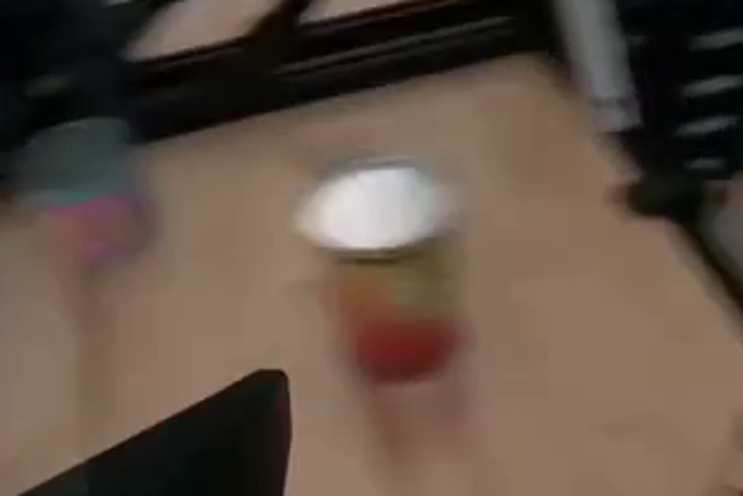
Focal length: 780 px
How wide is the can @ (379, 212) where the fingers would close on it?
1. 57 mm 2. 20 mm 3. 34 mm
=> 1. 57 mm
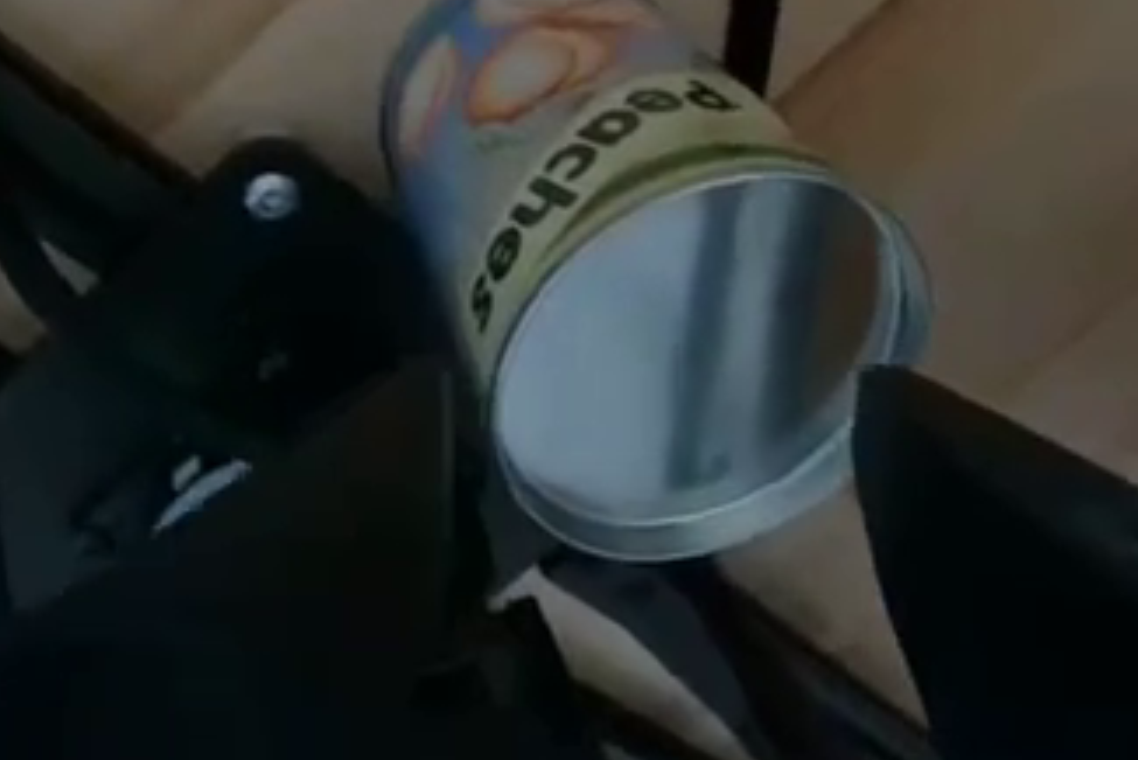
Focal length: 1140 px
How wide is the small can @ (681, 285) where the fingers would close on it?
1. 62 mm 2. 113 mm
=> 1. 62 mm
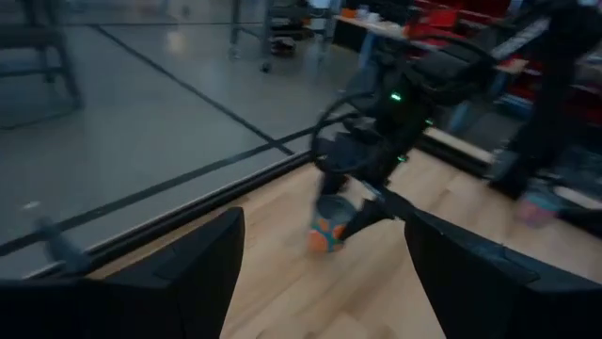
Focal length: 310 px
How wide is the orange-and-blue labelled can @ (335, 212) where the fingers would close on it?
1. 47 mm 2. 147 mm 3. 26 mm 4. 83 mm
=> 1. 47 mm
